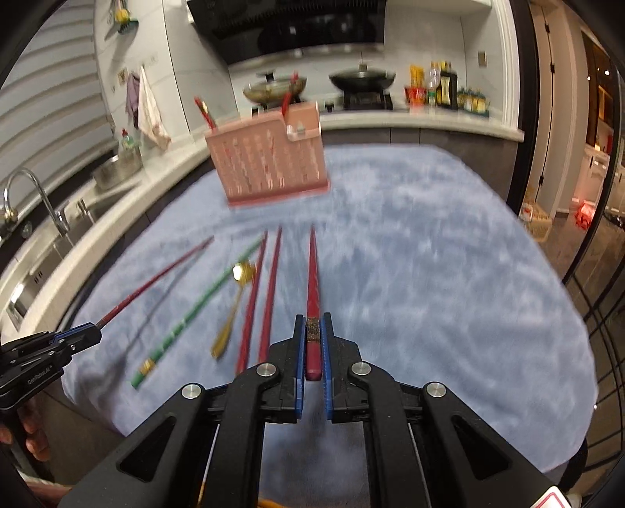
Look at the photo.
What's the spatial distance between the blue fleece cloth at pixel (449,273) and the surface at (477,244), in centimeters? Just the number.
6.8

the depth at the surface at (477,244), in centimeters? Just the number.
23.7

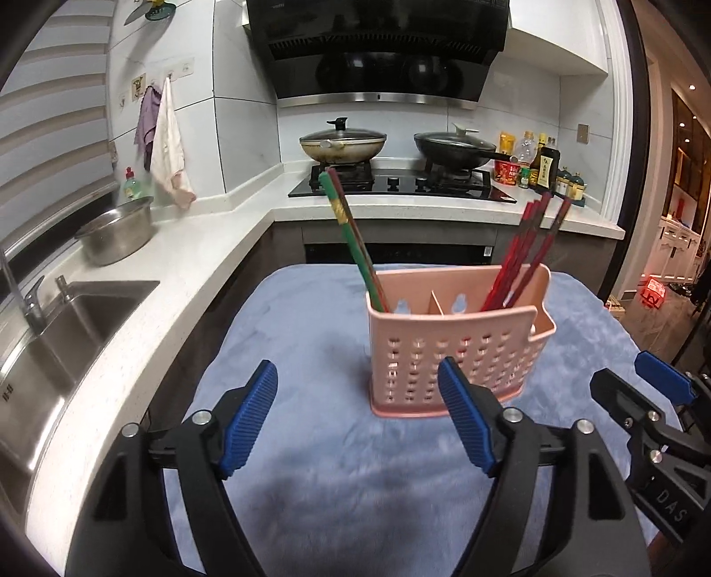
What's the spatial distance between the white counter at pixel (187,270) and the dark red chopsticks at pixel (517,254), in centimeters? Just the number.
52.1

the depth at the dark red chopsticks at pixel (517,254), in centimeters? Just the number.
21.8

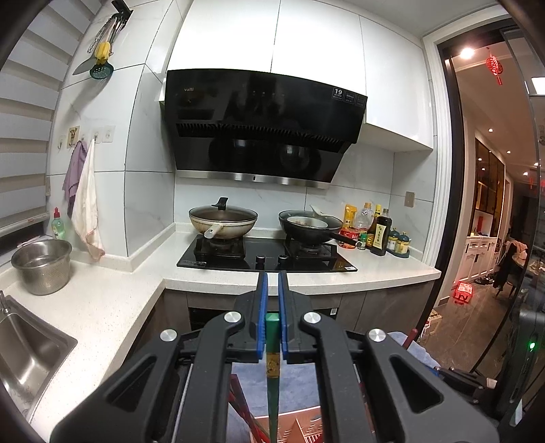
What's the spatial distance between the surface at (330,278) and the white counter at pixel (102,307), in centimeters? Just the number.
79.4

the depth at the surface at (330,278), in centimeters? Just the number.
78.2

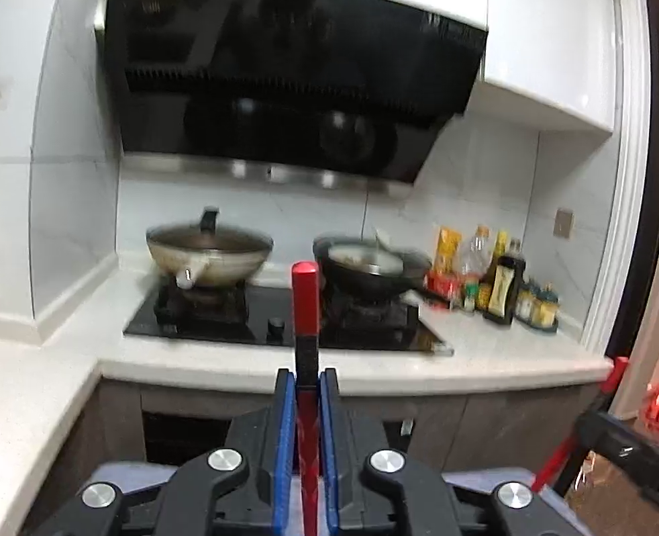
What's the spatial distance between the surface at (385,195) and the white counter at pixel (4,414), in centimeters? Just the number.
119.4

the depth at the surface at (544,457), in centimeters? Just the number.
102.8

